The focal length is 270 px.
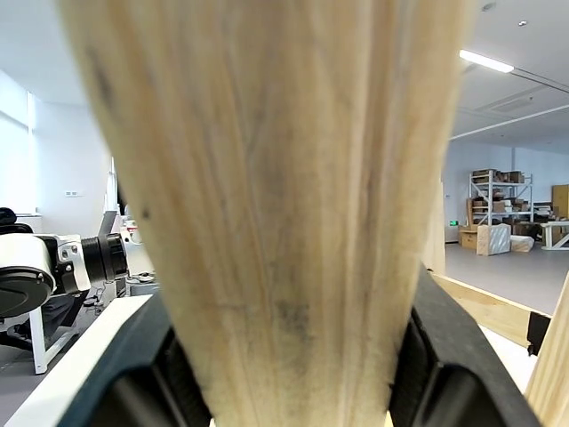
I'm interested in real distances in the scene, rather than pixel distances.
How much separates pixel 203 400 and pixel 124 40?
0.072 metres

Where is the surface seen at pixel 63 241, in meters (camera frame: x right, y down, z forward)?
(-0.263, 0.017, 0.307)

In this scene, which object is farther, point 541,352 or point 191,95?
point 541,352

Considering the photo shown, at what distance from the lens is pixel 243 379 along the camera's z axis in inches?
2.43

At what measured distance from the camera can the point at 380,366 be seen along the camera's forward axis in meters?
0.061

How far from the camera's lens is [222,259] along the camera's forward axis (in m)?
0.052

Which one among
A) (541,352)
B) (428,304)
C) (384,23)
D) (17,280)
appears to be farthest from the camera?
(17,280)

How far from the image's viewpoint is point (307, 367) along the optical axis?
0.200ft

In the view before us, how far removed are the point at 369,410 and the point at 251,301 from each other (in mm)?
42

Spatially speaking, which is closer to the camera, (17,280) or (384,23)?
(384,23)

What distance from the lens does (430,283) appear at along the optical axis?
6.9 cm

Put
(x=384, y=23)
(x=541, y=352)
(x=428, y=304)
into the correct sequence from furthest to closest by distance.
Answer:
1. (x=541, y=352)
2. (x=428, y=304)
3. (x=384, y=23)

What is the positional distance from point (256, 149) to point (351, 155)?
0.015m

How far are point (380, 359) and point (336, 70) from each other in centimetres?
5.8

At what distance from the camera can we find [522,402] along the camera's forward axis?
0.152ft

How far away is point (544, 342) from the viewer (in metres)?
0.171

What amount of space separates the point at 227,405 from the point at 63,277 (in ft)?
1.107

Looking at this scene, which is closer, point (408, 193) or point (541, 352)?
point (408, 193)

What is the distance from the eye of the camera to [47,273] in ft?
0.929

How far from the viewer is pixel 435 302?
64 millimetres

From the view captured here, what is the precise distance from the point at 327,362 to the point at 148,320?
4.2cm

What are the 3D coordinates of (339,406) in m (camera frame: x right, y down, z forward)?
(0.011, 0.044, 0.066)

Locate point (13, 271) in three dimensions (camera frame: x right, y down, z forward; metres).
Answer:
(-0.278, 0.045, 0.264)
